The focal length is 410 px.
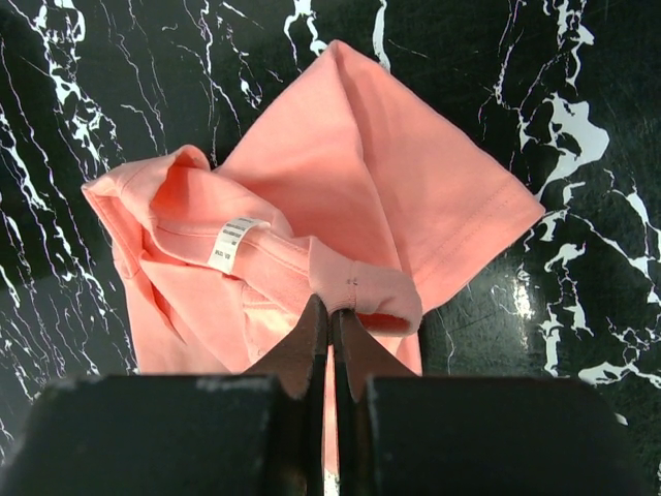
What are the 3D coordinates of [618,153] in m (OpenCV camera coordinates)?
(0.140, -0.049, 0.197)

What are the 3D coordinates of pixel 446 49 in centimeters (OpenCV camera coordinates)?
(5.9, -10.7, 21.1)

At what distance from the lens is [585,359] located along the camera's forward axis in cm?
23.5

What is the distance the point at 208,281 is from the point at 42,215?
26.3cm

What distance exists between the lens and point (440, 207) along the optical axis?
22.2 cm

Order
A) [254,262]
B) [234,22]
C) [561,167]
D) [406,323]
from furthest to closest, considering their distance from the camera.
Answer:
[234,22], [561,167], [254,262], [406,323]

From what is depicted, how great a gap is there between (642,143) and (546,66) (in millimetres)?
59

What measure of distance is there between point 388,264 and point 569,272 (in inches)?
3.96

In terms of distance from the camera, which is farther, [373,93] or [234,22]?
[234,22]

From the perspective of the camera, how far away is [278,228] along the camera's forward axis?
19.5 cm

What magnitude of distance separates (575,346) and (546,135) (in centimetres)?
12.3

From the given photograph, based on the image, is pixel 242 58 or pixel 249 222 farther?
pixel 242 58

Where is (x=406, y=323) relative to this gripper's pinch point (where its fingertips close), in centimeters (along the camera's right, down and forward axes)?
(2.9, 0.7, 0.3)

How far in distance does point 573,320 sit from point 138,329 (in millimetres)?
336

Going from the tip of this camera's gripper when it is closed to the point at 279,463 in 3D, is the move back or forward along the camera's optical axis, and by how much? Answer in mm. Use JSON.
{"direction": "back", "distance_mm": 105}

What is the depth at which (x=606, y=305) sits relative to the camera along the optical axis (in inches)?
8.71

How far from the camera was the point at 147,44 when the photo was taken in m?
0.28

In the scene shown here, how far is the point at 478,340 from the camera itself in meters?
0.26

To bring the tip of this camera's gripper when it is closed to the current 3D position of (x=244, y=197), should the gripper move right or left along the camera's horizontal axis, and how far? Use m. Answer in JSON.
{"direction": "left", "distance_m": 0.046}

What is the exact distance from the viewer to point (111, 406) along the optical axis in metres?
0.03

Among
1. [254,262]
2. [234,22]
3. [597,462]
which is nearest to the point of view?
[597,462]

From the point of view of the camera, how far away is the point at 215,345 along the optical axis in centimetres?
24.8

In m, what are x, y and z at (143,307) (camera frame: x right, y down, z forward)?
(-0.163, 0.047, 0.342)

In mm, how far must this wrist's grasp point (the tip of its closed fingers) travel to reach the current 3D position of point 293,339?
48

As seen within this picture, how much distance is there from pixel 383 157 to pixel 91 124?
0.25 metres

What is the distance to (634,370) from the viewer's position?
0.23 meters

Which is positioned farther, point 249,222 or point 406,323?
point 249,222
